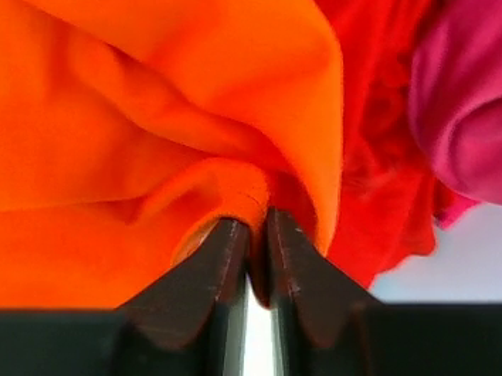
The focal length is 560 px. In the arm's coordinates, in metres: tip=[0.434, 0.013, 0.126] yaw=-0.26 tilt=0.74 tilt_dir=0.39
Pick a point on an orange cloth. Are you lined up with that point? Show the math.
Orange cloth: at (73, 64)
Going straight down, the gripper lands at: (131, 122)
Error right in the picture ~ -0.014 m
Error up in the picture ~ 0.020 m
Picture right, in the arm's axes = (cos(yaw), sin(yaw)) = (cos(-0.26), sin(-0.26)) = (0.966, -0.257)
Picture up, in the arm's axes = (-sin(yaw), cos(yaw)) = (0.257, 0.966)
Move = error right * picture right + error up * picture up = -0.014 * (0.966, -0.257) + 0.020 * (0.257, 0.966) = (-0.008, 0.023) m
Target = tip + move = (0.434, 0.013) + (-0.008, 0.023) = (0.426, 0.036) m
Distance to move = sqrt((-0.008)**2 + 0.023**2) = 0.024 m
Lined up (within 0.02 m)? 0.024 >= 0.02, so no
